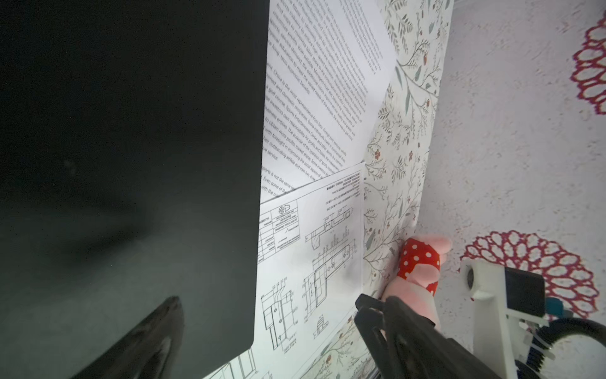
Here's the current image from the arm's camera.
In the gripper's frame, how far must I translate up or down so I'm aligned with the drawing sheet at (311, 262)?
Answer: Down by 3.2 inches
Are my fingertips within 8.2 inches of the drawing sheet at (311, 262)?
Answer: Yes
